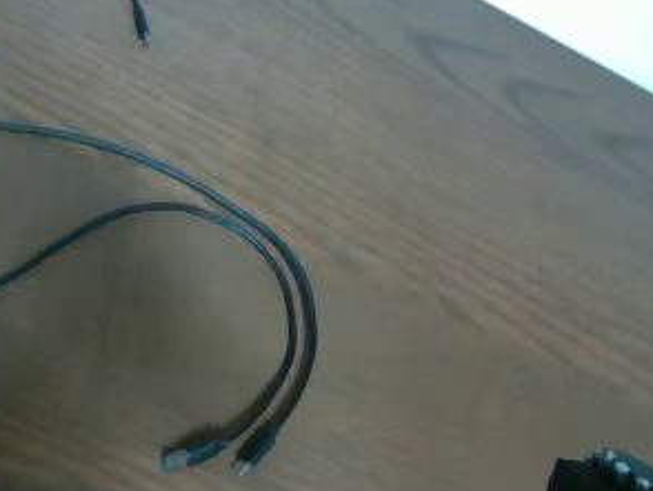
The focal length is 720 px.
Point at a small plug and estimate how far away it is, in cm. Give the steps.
Pixel: (201, 445)
Endpoints: (163, 464), (220, 435)
Span in pixels = √((220 − 163)² + (464 − 435)²) = 64 px
True span ≈ 3.4 cm
Distance = focal length × true span ÷ span in pixels = 720 × 3.4 ÷ 64 = 38.2 cm
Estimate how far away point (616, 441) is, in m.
0.493
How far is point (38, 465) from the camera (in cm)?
34.9
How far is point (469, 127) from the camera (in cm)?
58.7
